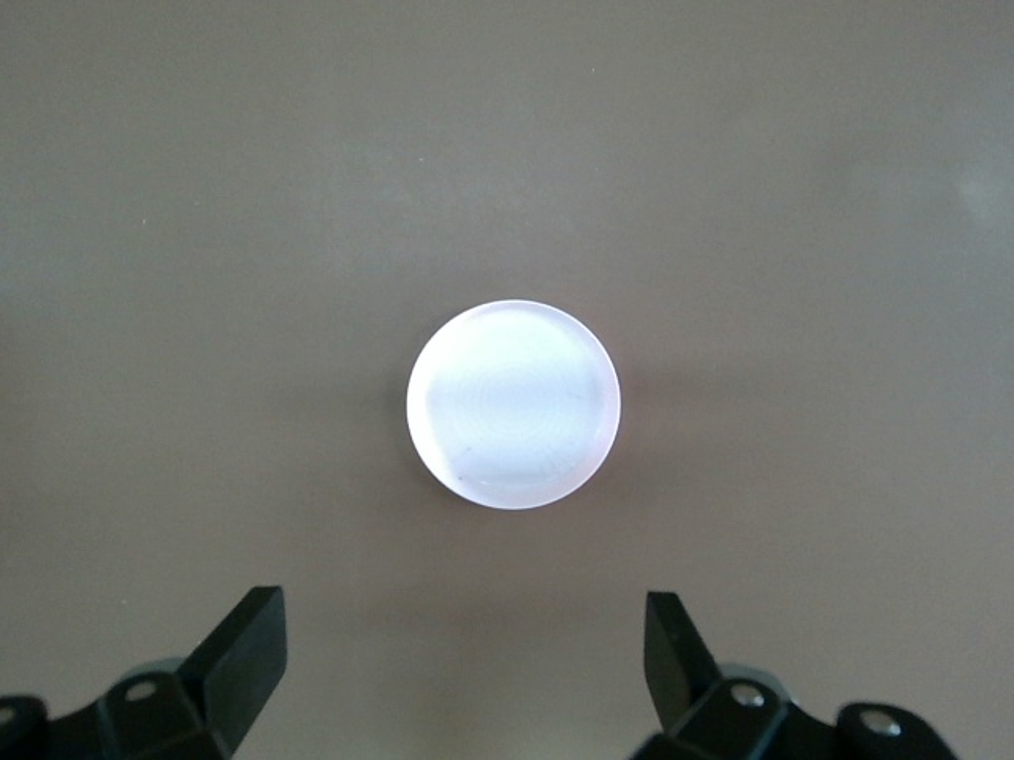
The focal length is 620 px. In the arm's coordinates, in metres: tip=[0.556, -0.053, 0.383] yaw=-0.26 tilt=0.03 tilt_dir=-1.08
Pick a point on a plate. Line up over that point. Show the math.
Plate: pixel (512, 404)
Spot straight below the gripper: (486, 392)
Error right in the image ≈ 0.023 m
Error up in the image ≈ -0.012 m
Image right, in the arm's axes = (cos(yaw), sin(yaw)) = (cos(-0.26), sin(-0.26)) = (0.966, -0.257)
Image up, in the arm's axes = (-sin(yaw), cos(yaw)) = (0.257, 0.966)
Move = error right × image right + error up × image up = 0.023 × (0.966, -0.257) + (-0.012) × (0.257, 0.966) = (0.019, -0.018) m
New position = tip + move = (0.556, -0.053) + (0.019, -0.018) = (0.575, -0.071) m
Distance to move = √(0.019² + (-0.018)²) = 0.026 m
Lined up to begin with (within 0.02 m)? 0.026 ≥ 0.02, so no
